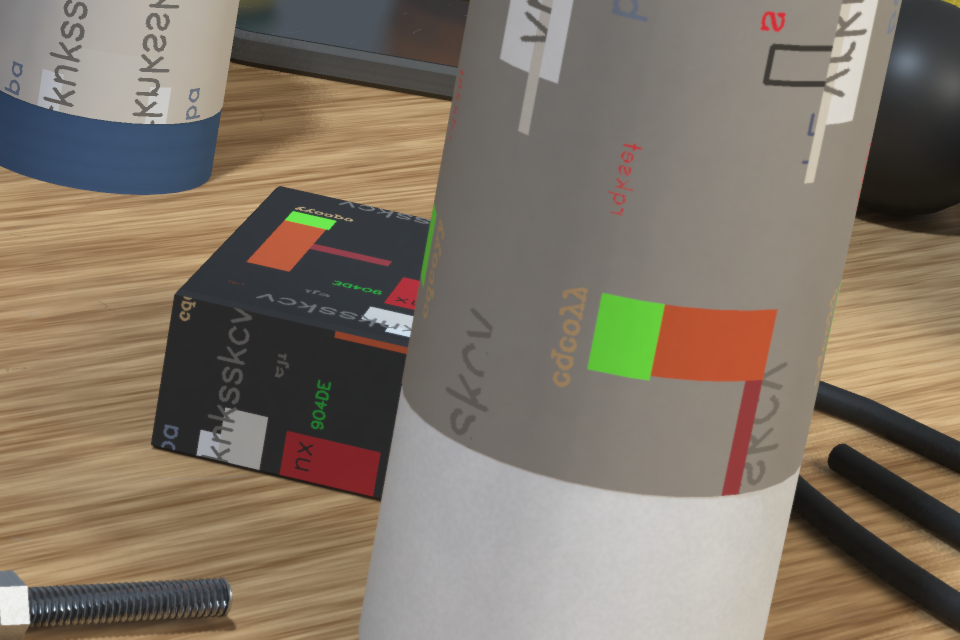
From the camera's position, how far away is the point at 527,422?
522 millimetres

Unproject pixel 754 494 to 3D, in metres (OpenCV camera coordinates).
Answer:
(0.039, 0.025, 0.532)

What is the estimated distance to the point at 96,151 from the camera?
0.744 m

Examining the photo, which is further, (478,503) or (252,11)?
(252,11)

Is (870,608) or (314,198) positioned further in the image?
(314,198)

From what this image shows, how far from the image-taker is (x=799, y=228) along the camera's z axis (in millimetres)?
517

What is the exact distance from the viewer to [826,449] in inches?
26.63

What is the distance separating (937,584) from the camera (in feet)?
1.992

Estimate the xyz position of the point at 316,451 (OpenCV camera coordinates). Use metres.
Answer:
(-0.027, 0.022, 0.612)

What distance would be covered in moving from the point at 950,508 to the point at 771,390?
125 millimetres

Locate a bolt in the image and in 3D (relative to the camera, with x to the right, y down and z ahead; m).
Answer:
(107,602), at (-0.054, 0.041, 0.540)

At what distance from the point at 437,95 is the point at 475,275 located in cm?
34.0

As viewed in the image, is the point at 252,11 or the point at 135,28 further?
the point at 252,11

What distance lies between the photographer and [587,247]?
0.512 metres

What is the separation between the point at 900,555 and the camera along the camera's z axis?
61.6 centimetres

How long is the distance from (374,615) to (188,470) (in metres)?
0.072

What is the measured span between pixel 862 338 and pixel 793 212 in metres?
0.232

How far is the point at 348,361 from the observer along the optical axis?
1.990ft
